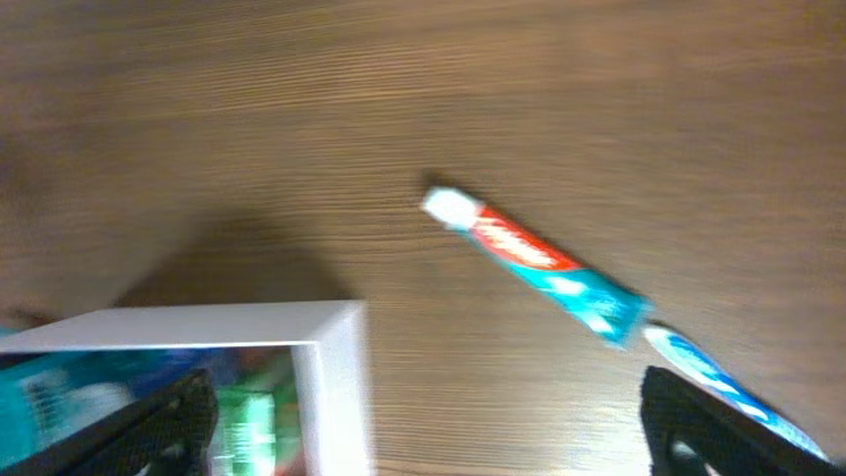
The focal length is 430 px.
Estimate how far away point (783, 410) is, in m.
0.258
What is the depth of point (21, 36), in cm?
30.3
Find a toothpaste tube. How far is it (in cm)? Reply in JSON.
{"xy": [612, 310], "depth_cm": 25.3}
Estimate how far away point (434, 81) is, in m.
0.270
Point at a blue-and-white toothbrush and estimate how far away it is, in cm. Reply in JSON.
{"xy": [674, 345], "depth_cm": 25.9}
